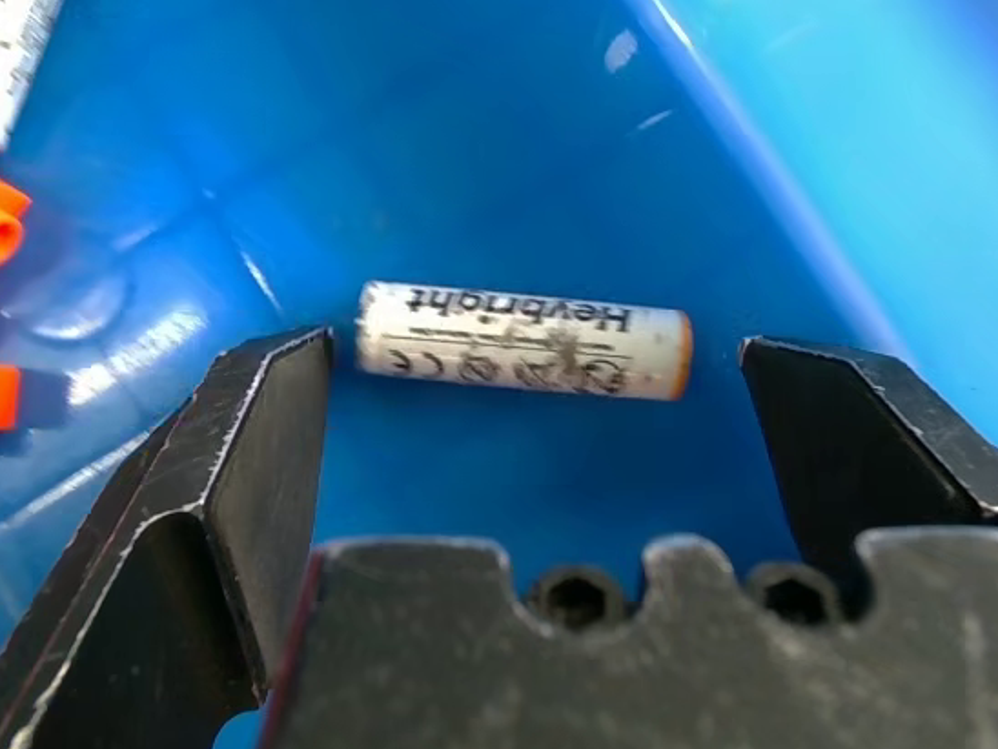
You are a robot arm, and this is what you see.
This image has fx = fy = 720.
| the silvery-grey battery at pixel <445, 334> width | 13 millimetres |
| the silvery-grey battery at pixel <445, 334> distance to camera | 101 millimetres |
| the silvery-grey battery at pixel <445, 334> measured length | 47 millimetres |
